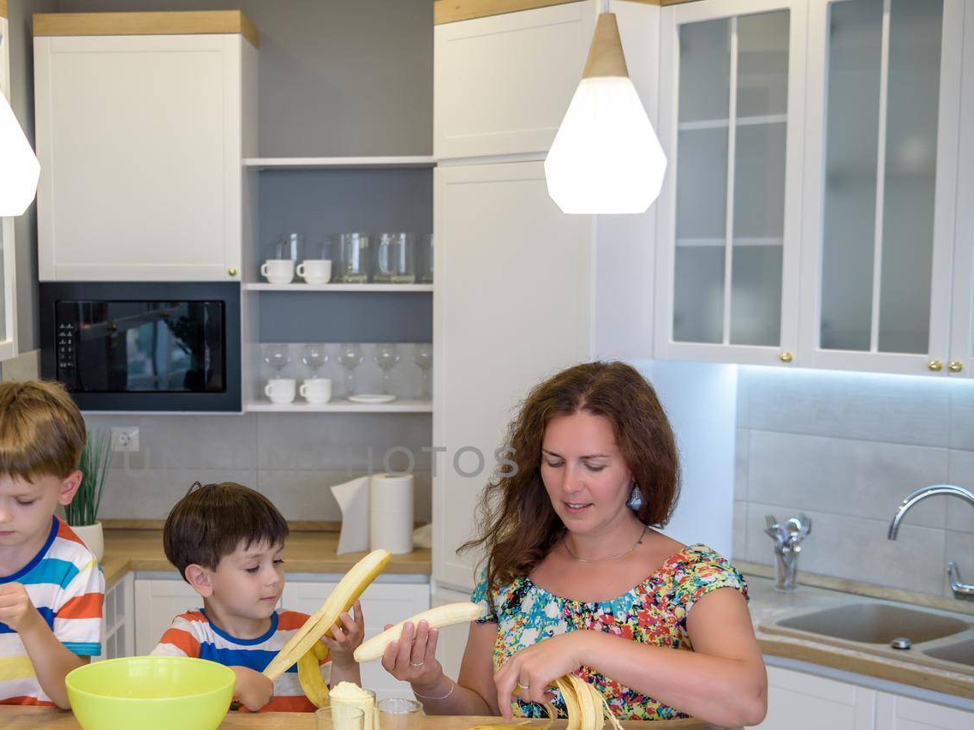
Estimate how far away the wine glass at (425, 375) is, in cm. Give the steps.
Endpoints: (422, 343), (422, 399)
Real size ≈ 18.6 cm
Size in the image = 399 - 343 = 56 px
Focal length ≈ 1290 px
Depth = focal length × real size / size in the image = 1290 × 18.6 / 56 = 428.5 cm
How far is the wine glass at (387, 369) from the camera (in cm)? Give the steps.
Endpoints: (389, 344), (384, 394)
Real size ≈ 16.8 cm
Size in the image = √((389 - 384)² + (394 - 344)²) = 50 px
Depth = focal length × real size / size in the image = 1290 × 16.8 / 50 = 433.4 cm
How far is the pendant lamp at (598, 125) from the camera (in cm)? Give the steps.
Endpoints: (615, 16), (549, 196)
Real size ≈ 25.1 cm
Size in the image = √((615 - 549)² + (196 - 16)²) = 192 px
Depth = focal length × real size / size in the image = 1290 × 25.1 / 192 = 168.6 cm
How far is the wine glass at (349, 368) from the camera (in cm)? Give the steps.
Endpoints: (347, 344), (347, 398)
Real size ≈ 18.2 cm
Size in the image = 398 - 344 = 54 px
Depth = focal length × real size / size in the image = 1290 × 18.2 / 54 = 434.8 cm
